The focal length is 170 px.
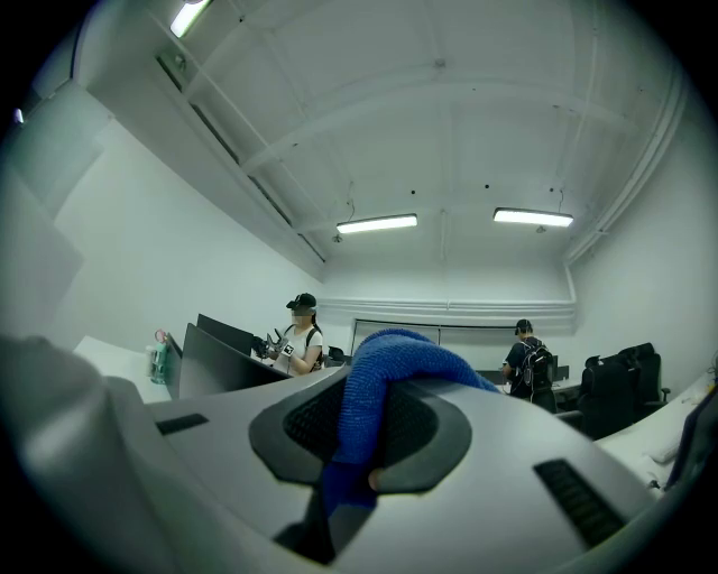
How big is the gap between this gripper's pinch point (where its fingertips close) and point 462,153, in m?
2.524

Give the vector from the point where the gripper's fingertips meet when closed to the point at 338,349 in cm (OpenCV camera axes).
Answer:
(-38.7, 91.0, 235.7)

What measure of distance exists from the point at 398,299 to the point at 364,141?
2.397 metres

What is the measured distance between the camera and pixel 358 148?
182.3 centimetres

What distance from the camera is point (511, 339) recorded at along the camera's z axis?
2445 mm

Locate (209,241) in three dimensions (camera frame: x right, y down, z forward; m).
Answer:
(-1.932, -0.550, 1.648)

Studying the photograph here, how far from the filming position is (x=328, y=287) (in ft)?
12.704

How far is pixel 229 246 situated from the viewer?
1917 mm

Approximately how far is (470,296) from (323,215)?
2857 mm

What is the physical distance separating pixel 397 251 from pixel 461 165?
2032mm

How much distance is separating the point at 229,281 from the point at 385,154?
103.42 inches

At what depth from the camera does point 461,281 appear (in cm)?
282.0

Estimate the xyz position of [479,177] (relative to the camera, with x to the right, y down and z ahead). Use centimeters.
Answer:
(154.1, -144.8, 178.9)

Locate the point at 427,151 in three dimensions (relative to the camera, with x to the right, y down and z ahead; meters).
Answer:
(0.782, -1.646, 1.698)

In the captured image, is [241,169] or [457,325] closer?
[241,169]

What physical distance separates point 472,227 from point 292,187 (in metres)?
3.127

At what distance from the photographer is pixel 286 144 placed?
1685 mm

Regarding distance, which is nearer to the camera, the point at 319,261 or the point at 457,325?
the point at 457,325

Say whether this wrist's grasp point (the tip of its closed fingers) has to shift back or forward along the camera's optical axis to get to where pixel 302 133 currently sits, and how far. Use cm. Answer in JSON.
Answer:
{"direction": "forward", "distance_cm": 145.7}

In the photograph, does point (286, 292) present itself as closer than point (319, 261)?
Yes

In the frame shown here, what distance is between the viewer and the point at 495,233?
2.438 metres

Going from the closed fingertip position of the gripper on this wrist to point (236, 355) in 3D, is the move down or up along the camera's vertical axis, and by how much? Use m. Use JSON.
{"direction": "down", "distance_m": 0.046}

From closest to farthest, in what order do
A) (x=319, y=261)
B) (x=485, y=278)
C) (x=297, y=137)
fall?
(x=297, y=137), (x=485, y=278), (x=319, y=261)

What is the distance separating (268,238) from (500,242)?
13.880 feet

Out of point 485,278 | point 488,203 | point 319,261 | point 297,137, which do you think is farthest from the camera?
point 319,261

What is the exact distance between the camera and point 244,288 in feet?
6.940

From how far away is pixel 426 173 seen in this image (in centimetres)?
196.8
